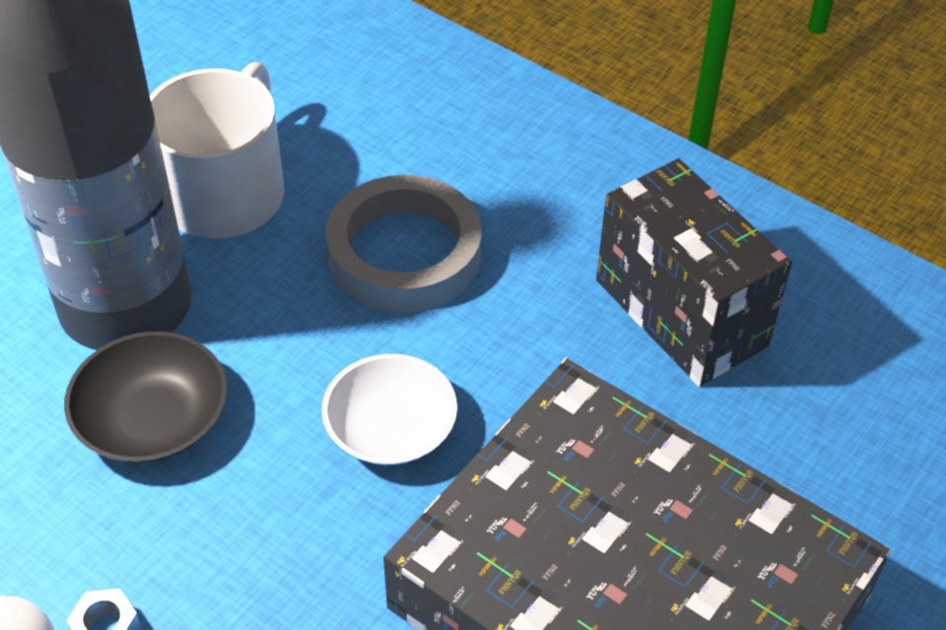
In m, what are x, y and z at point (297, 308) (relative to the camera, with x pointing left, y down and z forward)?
(0.116, -0.004, 0.940)

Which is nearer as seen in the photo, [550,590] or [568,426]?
[550,590]

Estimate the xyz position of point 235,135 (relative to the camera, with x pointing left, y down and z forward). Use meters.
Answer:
(0.169, -0.128, 1.019)

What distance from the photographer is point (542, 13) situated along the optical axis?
7.035 ft

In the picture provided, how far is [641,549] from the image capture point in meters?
0.761

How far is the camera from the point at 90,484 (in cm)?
85.1

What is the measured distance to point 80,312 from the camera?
0.888 meters

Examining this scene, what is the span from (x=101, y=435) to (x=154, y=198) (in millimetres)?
148

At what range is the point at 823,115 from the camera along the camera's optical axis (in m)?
2.007

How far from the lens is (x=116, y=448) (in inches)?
33.83

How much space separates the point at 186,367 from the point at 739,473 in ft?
1.137

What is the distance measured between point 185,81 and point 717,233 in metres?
0.376

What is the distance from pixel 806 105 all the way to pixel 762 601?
54.73 inches

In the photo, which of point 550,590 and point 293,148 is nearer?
point 550,590

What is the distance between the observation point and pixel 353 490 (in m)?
0.851

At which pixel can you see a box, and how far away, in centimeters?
(691,271), 85.3 centimeters

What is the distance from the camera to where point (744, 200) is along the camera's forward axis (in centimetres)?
100.8

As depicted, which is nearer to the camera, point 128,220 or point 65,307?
point 128,220
